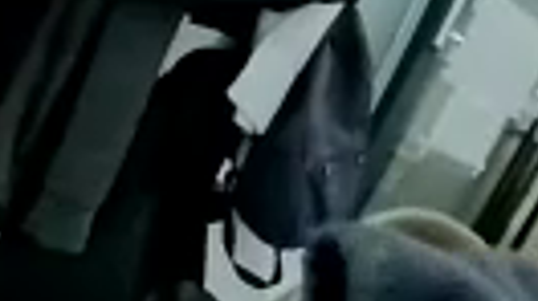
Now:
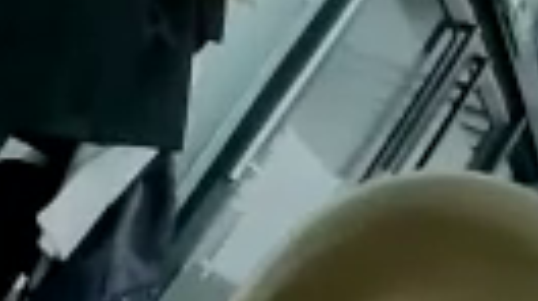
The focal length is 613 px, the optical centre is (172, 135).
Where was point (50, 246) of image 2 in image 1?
[247, 121]
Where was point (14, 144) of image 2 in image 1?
[193, 25]
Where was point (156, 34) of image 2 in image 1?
out of view
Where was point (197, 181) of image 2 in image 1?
[401, 54]
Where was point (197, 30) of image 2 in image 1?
out of view
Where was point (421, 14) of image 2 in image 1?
out of view
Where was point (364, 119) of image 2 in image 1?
out of view
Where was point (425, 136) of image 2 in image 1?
out of view
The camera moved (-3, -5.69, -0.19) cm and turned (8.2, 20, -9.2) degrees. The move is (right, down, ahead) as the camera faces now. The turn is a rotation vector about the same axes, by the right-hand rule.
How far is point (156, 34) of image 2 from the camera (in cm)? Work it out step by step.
In image 1: out of view, so can't triangulate
Depth: about 69.3 cm
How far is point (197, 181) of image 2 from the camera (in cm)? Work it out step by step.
In image 1: (401, 54)
Lens distortion: too large to triangulate
Depth: about 182.6 cm
